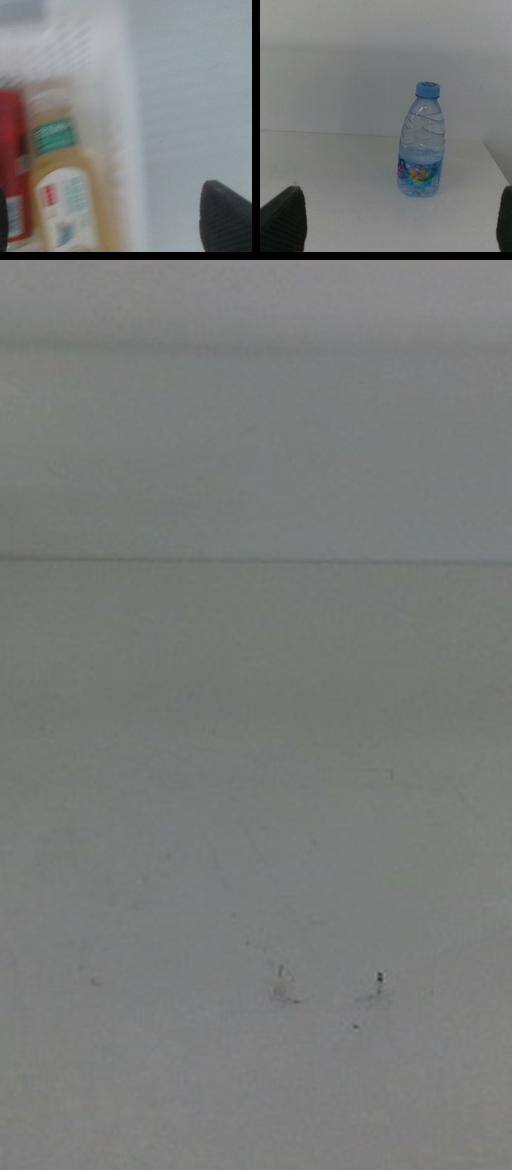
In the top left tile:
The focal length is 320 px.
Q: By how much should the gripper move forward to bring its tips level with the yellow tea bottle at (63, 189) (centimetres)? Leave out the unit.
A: 12.4
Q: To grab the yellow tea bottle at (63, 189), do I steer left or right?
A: left
